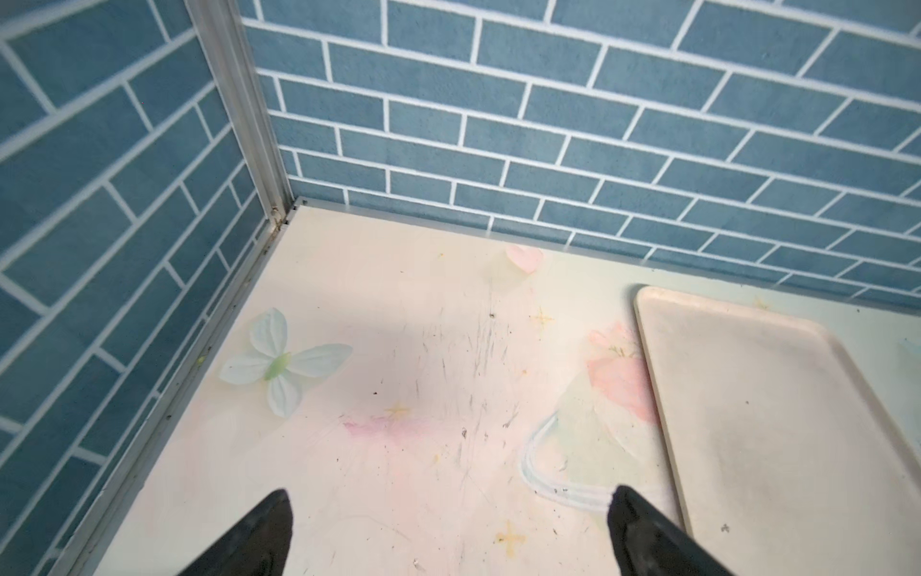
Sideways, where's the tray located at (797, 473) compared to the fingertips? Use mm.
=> Close to 351 millimetres to the right.
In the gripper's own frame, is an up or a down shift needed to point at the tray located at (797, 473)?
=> It's down.
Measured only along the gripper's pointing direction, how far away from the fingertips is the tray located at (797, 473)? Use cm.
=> Looks like 15.5 centimetres.
